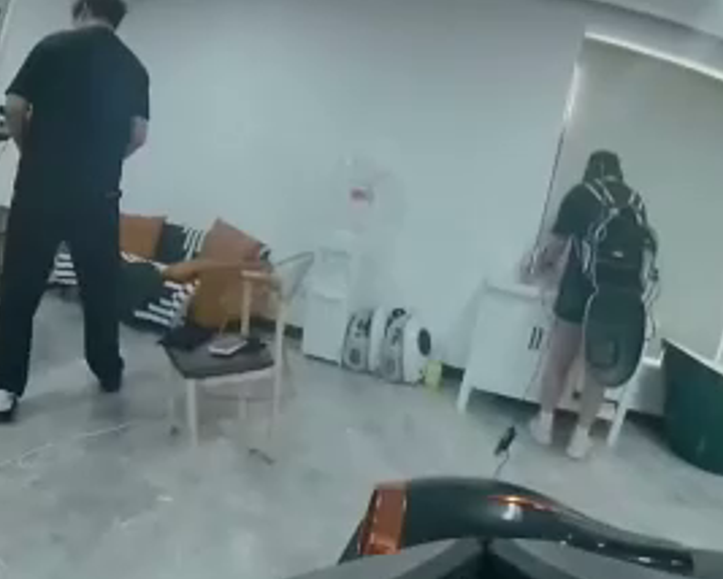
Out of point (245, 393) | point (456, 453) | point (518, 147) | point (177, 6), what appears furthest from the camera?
point (177, 6)

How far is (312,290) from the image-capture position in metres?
2.792

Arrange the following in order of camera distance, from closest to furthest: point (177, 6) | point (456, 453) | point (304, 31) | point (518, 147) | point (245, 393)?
point (456, 453) → point (245, 393) → point (518, 147) → point (304, 31) → point (177, 6)

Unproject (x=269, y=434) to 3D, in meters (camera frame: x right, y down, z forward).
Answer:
(-0.439, 0.645, 1.850)

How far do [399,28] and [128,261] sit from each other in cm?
256.7

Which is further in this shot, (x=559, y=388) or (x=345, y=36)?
(x=345, y=36)

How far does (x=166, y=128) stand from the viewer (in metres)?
3.450

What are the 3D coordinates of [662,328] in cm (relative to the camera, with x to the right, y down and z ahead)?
(208.1, 24.3, 233.3)

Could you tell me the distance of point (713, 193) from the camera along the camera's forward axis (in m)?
2.120

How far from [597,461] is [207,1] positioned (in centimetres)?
447.6

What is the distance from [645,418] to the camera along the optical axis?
7.721 ft

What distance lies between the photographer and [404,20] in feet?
8.861

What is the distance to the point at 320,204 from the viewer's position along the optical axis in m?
3.046

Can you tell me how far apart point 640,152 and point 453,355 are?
1.954 m

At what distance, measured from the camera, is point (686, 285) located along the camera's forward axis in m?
2.247

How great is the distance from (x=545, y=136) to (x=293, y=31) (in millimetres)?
2036

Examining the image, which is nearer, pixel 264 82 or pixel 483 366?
pixel 483 366

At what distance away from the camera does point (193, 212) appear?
3441 mm

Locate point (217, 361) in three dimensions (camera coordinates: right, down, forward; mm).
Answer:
(-508, 241, 1462)

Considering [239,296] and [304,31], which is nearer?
[239,296]

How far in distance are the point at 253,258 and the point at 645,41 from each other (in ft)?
10.459

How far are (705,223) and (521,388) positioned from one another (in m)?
1.798

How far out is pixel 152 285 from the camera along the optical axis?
281.6 cm
